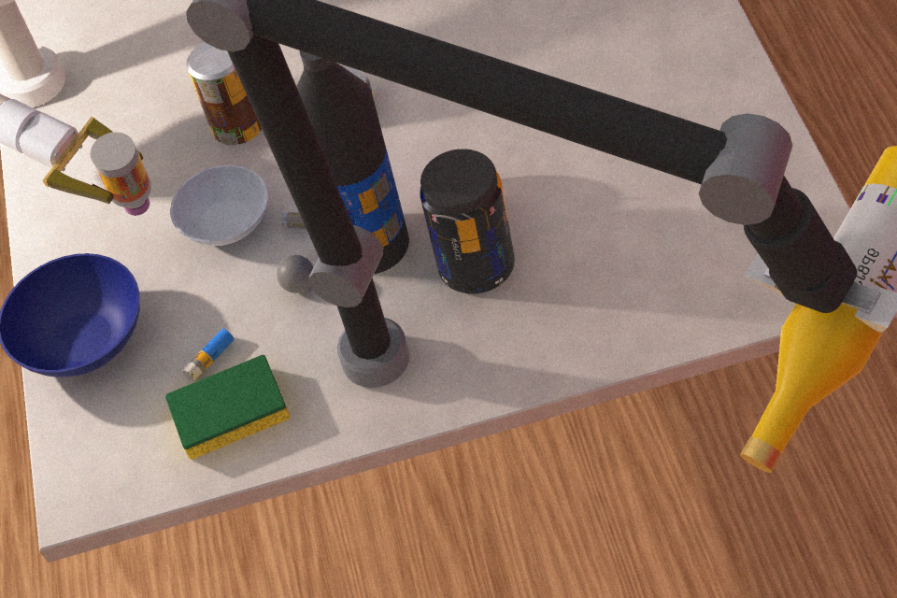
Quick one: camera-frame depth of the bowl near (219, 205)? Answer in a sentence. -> Relative to the camera, the bowl near (219, 205) sits at a depth of 188cm.
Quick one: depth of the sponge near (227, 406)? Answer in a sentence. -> Relative to the camera, the sponge near (227, 406) sits at a depth of 168cm.
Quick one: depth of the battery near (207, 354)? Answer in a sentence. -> Relative to the camera, the battery near (207, 354) sits at a depth of 173cm.
